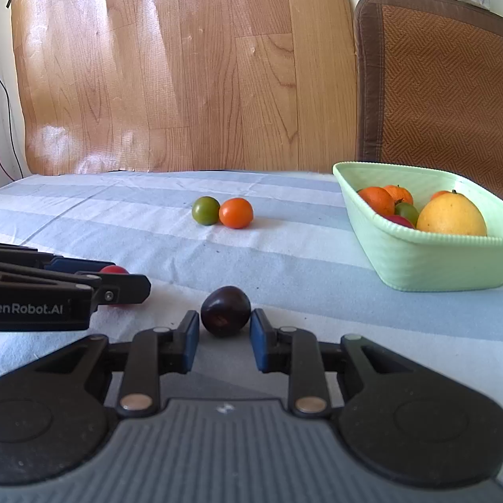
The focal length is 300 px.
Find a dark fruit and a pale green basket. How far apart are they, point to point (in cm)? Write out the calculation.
Dark fruit: at (226, 308), depth ≈ 14.0 cm
Pale green basket: at (411, 260), depth ≈ 15.6 cm
Gap in the image plane ≈ 11.7 cm
Depth gap = 15.6 − 14.0 = 1.6 cm
Straight-line distance = √(gap in the image plane² + depth gap²) = √(11.7² + 1.6²) = 11.8 cm
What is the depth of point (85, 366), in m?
0.068
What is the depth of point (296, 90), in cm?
38.6
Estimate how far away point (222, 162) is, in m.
0.488
